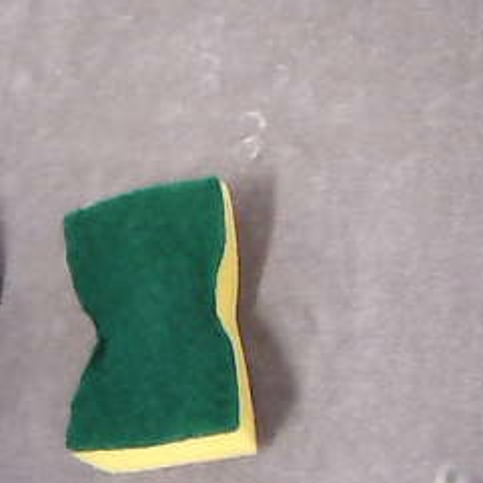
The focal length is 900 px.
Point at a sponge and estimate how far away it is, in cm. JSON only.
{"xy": [163, 395], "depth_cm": 31.6}
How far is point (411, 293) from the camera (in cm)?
32.6
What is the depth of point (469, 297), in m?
0.32
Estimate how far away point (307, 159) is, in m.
0.36
